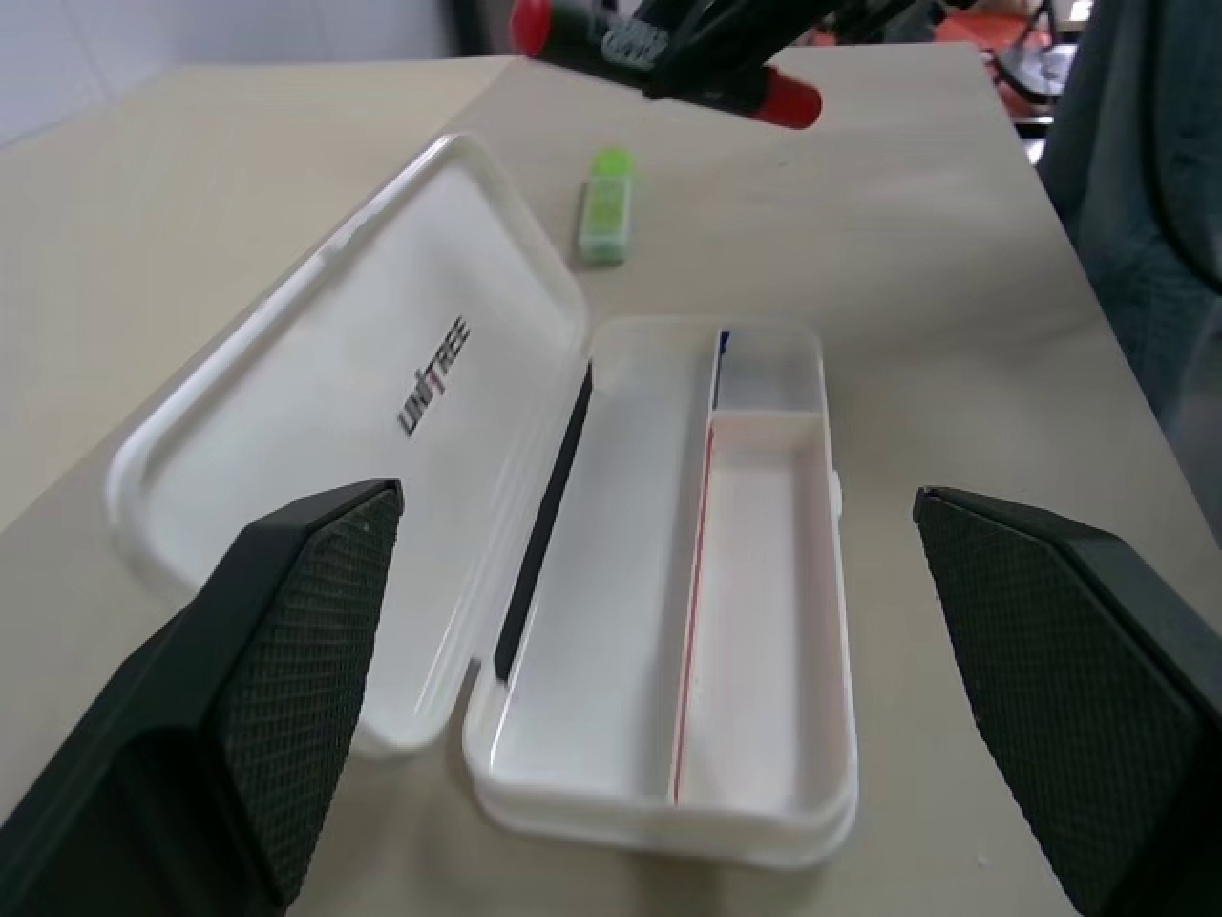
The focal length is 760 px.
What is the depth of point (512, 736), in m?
0.174
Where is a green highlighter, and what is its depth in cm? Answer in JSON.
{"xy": [608, 190], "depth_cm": 41.1}
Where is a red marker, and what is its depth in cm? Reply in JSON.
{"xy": [575, 37], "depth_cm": 21.4}
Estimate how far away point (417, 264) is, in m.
0.205
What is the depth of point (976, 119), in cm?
48.6
